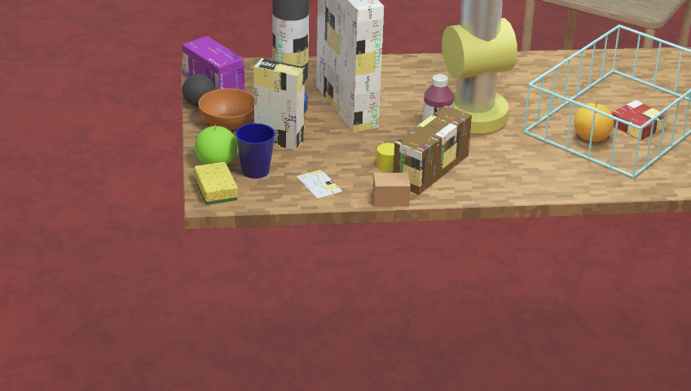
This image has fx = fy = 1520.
The bowl at column 227, row 107 appears at a camera distance of 3.1 m.
The surface at column 442, row 87 lies at roughly 3.0 m from the camera.
The range from the camera to the surface at column 336, row 2 is 3.0 m.
